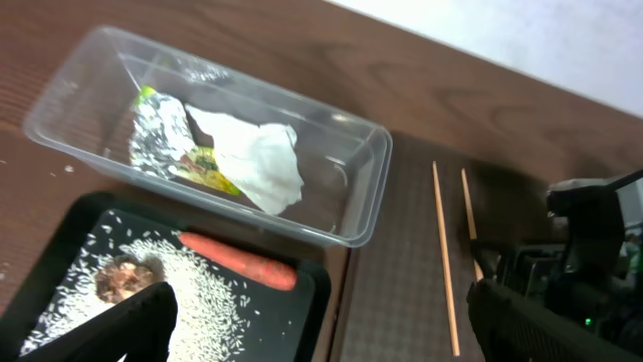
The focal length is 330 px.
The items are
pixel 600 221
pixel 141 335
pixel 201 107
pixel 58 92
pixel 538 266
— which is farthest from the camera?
pixel 201 107

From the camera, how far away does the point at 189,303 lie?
340 mm

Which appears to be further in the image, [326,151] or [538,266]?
[326,151]

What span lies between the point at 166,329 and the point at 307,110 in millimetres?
291

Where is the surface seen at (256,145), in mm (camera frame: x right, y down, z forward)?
(-79, -42, 383)

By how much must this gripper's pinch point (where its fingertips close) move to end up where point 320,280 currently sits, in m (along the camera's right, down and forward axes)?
(-0.002, 0.077, 0.272)

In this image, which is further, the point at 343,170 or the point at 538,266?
the point at 343,170

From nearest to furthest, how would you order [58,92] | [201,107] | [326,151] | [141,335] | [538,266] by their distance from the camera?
[141,335]
[538,266]
[58,92]
[201,107]
[326,151]

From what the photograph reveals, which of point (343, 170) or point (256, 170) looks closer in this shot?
point (256, 170)

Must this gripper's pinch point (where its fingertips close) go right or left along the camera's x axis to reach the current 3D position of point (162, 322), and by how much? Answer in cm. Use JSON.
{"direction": "left", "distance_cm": 4.3}

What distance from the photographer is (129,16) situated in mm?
439

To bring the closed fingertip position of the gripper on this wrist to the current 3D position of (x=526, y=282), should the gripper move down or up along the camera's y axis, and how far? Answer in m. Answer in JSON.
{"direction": "down", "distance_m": 0.053}

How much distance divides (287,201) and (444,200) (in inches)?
8.44

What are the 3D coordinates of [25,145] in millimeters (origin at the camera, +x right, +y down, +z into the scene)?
(-333, -40, 360)

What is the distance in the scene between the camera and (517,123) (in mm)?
516

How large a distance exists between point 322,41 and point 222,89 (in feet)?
0.68

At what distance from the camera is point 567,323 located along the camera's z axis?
0.219 feet

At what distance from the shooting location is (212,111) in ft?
1.22

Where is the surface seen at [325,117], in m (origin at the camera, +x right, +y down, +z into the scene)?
(0.001, -0.070, 0.356)

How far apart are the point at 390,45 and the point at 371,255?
33.0cm

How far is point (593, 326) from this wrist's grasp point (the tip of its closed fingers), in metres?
0.26

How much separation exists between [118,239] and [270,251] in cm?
16.3

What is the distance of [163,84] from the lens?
1.179 feet

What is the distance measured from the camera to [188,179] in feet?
1.20

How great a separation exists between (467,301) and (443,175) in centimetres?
16.5

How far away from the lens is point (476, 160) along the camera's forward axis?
0.47 metres

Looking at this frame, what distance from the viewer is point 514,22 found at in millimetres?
478
